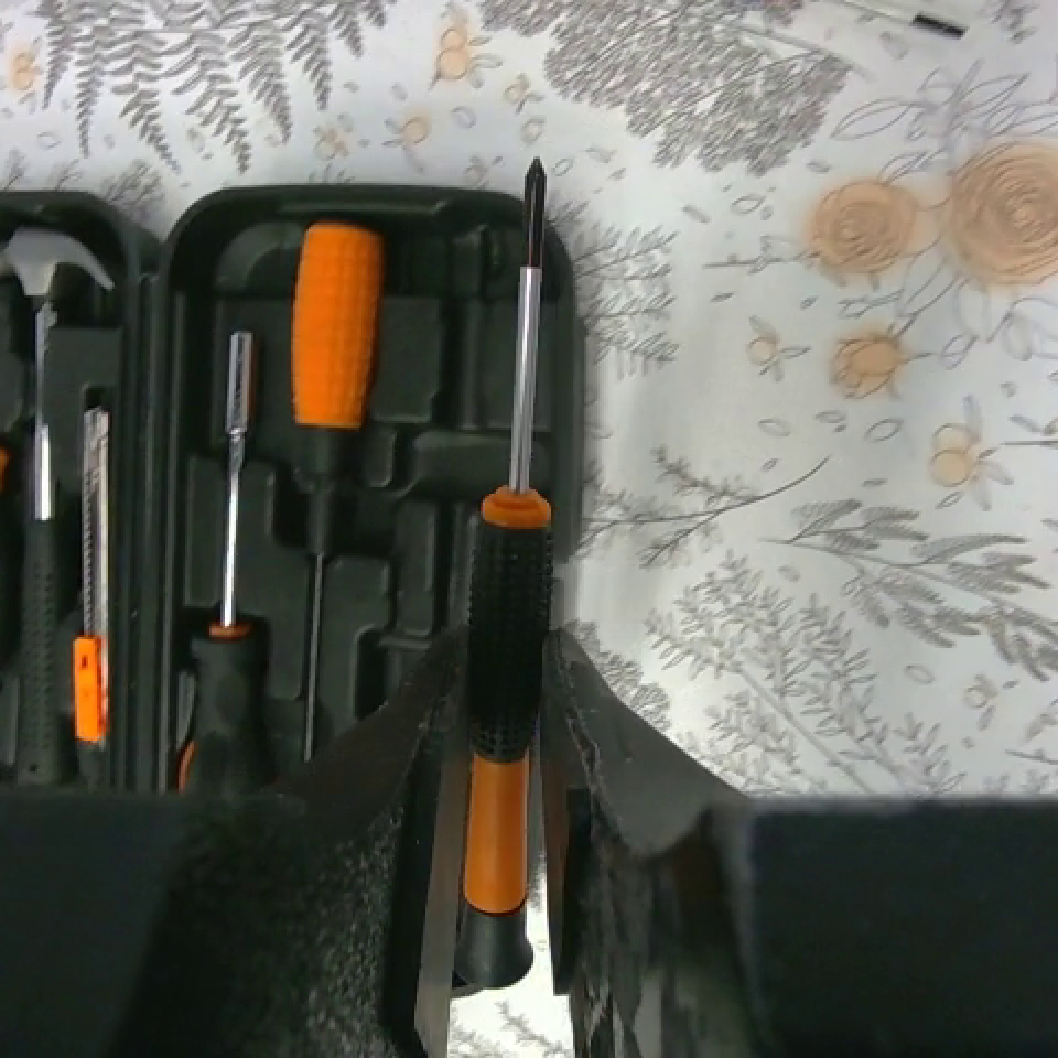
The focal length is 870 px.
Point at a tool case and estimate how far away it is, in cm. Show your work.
Location: (137, 347)
Endpoints: (177, 225), (177, 761)
Apparent span = 761 - 225 = 536 px
True span: about 18.3 cm
Depth = focal length * true span / apparent span = 870 * 18.3 / 536 = 29.7 cm
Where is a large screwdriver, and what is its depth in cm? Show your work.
Location: (510, 596)
Endpoints: (473, 571), (550, 575)
Apparent span = sqrt((550 - 473)^2 + (575 - 571)^2) = 77 px
True span: about 1.2 cm
Depth = focal length * true span / apparent span = 870 * 1.2 / 77 = 13.6 cm
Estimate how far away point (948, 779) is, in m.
0.25
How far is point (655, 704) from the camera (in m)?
0.28
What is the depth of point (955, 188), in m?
0.24
